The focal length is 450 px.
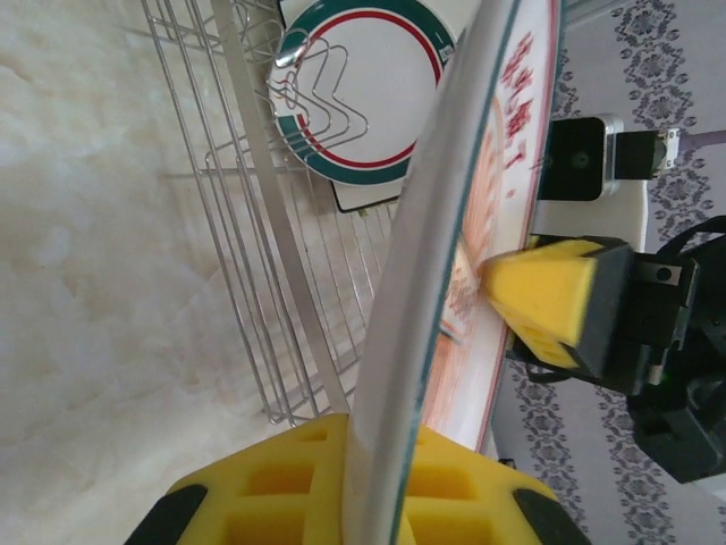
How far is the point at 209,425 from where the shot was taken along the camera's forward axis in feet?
1.040

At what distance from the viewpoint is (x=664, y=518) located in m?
0.731

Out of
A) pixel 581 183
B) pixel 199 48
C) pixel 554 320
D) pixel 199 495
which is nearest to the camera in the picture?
pixel 199 495

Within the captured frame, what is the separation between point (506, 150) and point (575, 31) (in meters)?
0.669

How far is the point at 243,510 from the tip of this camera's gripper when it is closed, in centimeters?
3.8

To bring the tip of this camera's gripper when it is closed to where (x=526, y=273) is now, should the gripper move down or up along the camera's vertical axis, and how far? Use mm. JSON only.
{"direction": "up", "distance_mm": 35}

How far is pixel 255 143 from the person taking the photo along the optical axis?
0.253 metres

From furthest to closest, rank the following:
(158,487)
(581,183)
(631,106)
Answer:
(631,106)
(158,487)
(581,183)

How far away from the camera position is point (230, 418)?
33.3cm

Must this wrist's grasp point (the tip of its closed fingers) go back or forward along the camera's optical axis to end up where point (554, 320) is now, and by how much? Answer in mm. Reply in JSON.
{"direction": "forward", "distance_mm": 73}

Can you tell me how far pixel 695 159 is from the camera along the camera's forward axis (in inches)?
24.36

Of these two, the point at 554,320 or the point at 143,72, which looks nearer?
the point at 554,320

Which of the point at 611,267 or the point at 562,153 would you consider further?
the point at 562,153

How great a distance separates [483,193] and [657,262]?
0.352ft

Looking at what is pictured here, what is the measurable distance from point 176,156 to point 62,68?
8.6 cm

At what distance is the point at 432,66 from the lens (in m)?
0.412

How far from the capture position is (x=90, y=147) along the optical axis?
11.04 inches

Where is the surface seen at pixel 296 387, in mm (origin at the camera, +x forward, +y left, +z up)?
(398, 52, -99)

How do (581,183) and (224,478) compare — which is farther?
(581,183)

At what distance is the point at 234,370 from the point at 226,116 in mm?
215

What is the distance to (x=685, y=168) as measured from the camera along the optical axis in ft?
2.056

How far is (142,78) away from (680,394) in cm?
41.0

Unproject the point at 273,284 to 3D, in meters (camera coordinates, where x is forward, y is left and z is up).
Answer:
(0.398, 0.073, -0.007)

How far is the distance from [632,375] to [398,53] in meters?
0.344

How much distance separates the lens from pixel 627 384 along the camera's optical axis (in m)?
0.192

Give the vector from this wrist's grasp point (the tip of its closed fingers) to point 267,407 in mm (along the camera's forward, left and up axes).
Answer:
(270, 73, -72)

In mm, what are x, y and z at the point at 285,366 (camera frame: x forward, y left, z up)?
(391, 61, -79)
